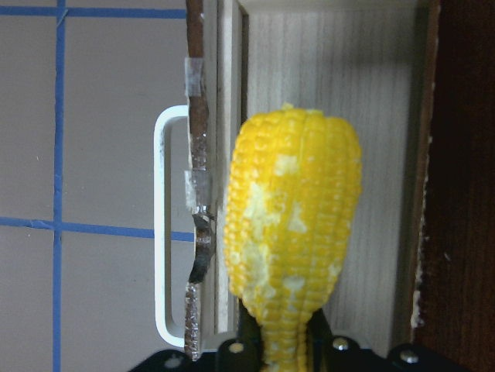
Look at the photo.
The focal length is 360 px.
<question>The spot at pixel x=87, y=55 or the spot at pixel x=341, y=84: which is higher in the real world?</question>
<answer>spot at pixel x=341, y=84</answer>
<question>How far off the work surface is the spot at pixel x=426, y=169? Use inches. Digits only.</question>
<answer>8.3</answer>
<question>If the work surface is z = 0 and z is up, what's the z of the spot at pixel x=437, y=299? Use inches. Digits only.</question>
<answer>8.3</answer>
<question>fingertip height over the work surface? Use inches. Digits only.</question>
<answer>9.0</answer>
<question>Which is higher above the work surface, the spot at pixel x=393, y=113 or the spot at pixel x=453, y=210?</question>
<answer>spot at pixel x=453, y=210</answer>
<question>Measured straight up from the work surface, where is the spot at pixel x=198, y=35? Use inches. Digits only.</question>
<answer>7.6</answer>
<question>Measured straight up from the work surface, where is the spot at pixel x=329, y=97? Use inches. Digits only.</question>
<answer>4.9</answer>
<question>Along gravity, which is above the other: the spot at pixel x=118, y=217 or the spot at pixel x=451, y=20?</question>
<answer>spot at pixel x=451, y=20</answer>
